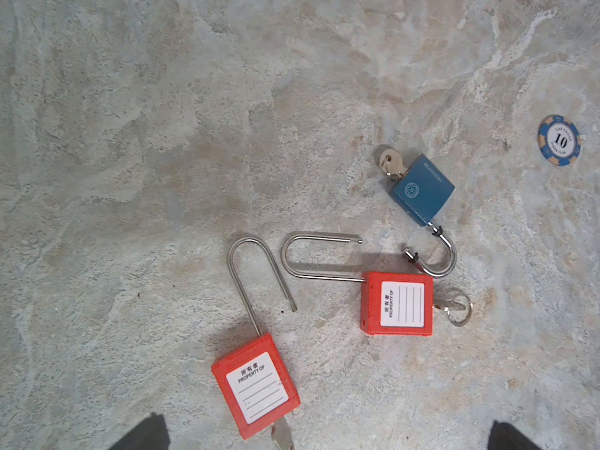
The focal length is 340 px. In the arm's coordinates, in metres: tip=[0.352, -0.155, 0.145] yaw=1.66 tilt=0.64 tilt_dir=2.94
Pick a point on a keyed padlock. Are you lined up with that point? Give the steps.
Keyed padlock: pixel (255, 386)
Going straight down, the gripper lands at: (283, 356)
Error right in the image ≈ -0.016 m
Error up in the image ≈ -0.015 m
Image right, in the arm's axes = (cos(yaw), sin(yaw)) = (cos(1.66), sin(1.66)) = (-0.089, 0.996)
Image up, in the arm's axes = (-sin(yaw), cos(yaw)) = (-0.996, -0.089)
Move = error right × image right + error up × image up = -0.016 × (-0.089, 0.996) + (-0.015) × (-0.996, -0.089) = (0.016, -0.015) m
New position = tip + move = (0.352, -0.155) + (0.016, -0.015) = (0.368, -0.170) m
Length of the move = √(0.016² + (-0.015)²) = 0.022 m
Lined up (within 0.02 m)? 0.022 ≥ 0.02, so no
